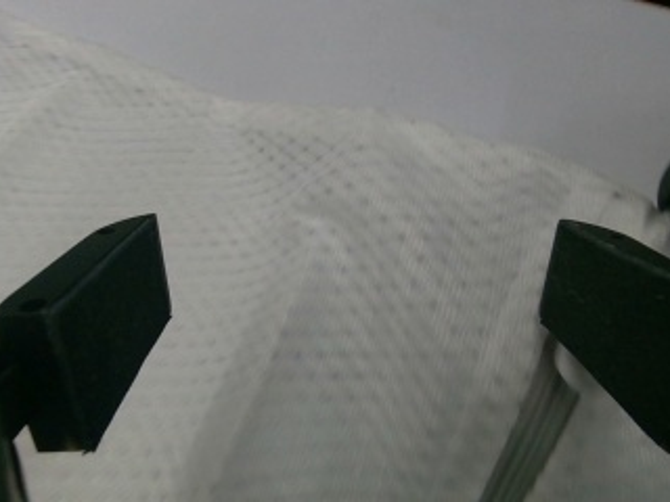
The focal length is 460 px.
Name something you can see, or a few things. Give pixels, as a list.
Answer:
- grey zipper tape [532, 425]

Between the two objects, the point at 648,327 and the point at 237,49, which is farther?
the point at 237,49

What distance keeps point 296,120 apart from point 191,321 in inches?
3.81

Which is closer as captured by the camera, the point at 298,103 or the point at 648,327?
the point at 648,327

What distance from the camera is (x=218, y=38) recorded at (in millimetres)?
223

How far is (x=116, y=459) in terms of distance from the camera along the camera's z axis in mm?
137

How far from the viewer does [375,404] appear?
0.141 metres

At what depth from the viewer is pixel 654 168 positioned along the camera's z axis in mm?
197

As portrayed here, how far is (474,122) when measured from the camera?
204 millimetres

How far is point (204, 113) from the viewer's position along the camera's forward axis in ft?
0.661

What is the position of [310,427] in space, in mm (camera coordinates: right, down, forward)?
(-8, 55, 141)

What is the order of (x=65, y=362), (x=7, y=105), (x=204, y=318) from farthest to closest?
(x=7, y=105) → (x=204, y=318) → (x=65, y=362)

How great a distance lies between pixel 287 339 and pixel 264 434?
30 mm

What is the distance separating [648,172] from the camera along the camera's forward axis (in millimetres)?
196

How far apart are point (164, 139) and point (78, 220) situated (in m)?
0.049

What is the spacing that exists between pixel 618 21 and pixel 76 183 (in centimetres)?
27.1

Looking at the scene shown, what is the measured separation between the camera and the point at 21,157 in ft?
0.616

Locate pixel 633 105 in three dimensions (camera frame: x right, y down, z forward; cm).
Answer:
(13.8, -6.7, 21.2)
